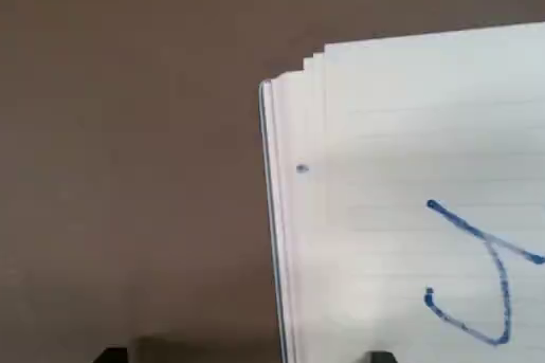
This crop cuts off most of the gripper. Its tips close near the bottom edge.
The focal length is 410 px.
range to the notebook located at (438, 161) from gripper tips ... 9.7 centimetres
